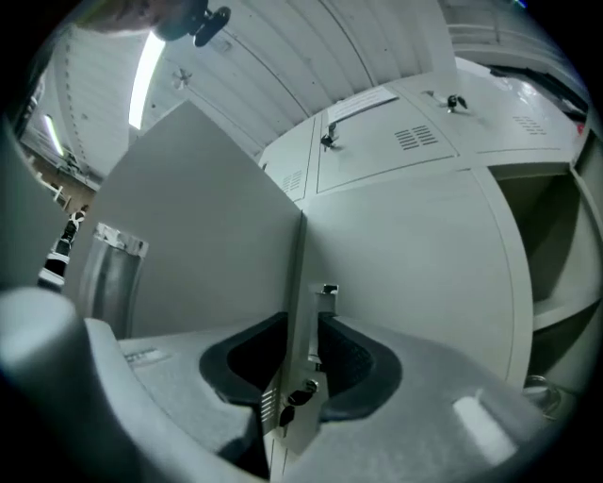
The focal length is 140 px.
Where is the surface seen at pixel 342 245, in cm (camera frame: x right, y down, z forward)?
(5.8, 0.6, 20.3)

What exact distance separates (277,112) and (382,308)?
6.182ft

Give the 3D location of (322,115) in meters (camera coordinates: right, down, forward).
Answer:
(0.072, -0.461, 0.417)

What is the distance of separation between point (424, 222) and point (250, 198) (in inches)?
8.71

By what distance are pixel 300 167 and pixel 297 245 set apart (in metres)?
0.228

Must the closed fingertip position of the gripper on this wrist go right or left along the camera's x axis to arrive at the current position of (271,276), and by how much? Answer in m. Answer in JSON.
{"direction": "left", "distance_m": 0.037}

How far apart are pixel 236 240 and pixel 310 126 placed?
0.508 meters

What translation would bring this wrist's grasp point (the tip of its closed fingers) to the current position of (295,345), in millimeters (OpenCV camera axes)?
(-4, 102, 78)

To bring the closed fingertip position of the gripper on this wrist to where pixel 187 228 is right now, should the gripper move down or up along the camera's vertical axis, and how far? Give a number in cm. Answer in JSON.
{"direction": "up", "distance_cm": 6.4}

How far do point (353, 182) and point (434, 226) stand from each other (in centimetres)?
14.9

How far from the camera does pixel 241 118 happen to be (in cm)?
127.5

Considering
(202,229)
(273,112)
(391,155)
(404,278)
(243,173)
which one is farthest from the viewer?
(273,112)

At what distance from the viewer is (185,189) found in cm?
10.1

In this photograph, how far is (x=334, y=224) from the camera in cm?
22.5

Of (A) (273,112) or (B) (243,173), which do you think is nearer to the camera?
(B) (243,173)

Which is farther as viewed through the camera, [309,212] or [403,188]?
[309,212]

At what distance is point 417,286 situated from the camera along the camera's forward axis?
0.127 meters

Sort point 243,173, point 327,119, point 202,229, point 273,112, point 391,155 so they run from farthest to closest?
1. point 273,112
2. point 327,119
3. point 391,155
4. point 243,173
5. point 202,229

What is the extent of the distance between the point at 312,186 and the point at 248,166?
0.518 feet

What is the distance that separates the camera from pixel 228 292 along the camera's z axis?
0.132 metres

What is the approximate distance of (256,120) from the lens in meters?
1.311

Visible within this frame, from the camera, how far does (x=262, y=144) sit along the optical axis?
1.637 meters

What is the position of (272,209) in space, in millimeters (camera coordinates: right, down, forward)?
(-45, -47, 207)

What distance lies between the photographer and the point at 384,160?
0.209m

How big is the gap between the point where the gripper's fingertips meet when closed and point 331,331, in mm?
36

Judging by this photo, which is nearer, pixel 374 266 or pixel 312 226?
pixel 374 266

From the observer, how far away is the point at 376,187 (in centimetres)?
20.2
